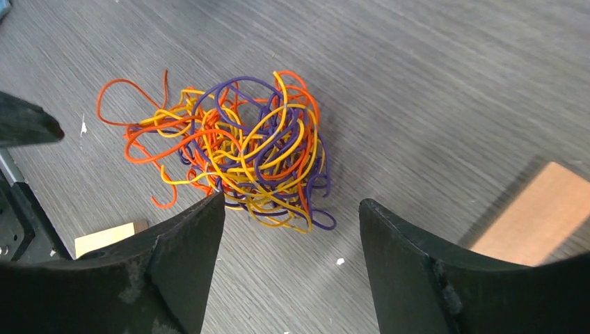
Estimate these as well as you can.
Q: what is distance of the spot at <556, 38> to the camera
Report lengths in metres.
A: 0.15 metres
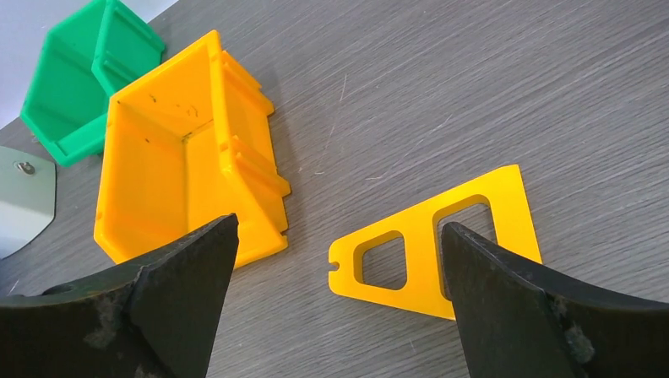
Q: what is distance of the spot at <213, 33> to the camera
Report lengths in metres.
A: 0.29 metres
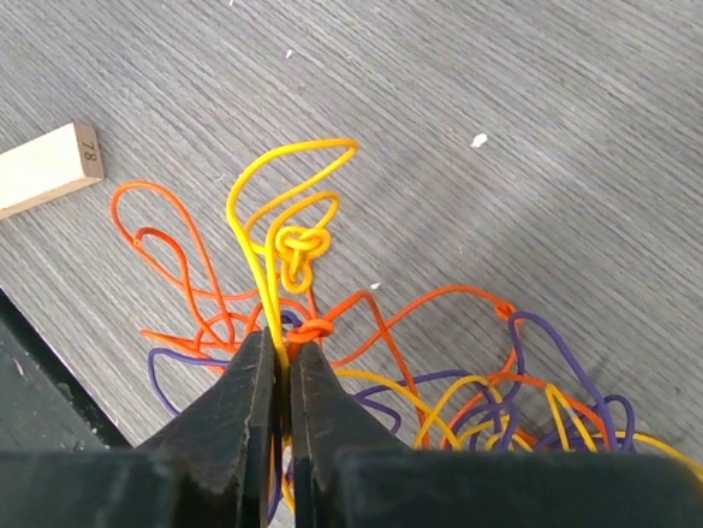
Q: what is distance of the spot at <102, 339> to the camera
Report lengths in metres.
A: 0.27 metres
